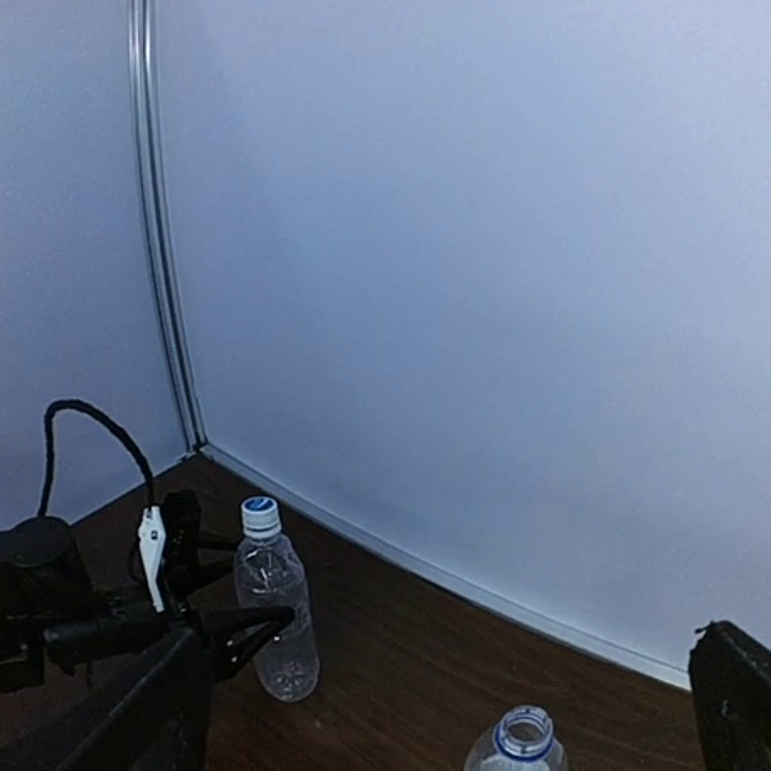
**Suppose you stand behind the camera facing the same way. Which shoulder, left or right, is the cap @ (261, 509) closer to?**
left

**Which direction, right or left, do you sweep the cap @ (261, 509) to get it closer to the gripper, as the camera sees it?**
right

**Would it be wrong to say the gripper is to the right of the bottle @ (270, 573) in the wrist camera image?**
no

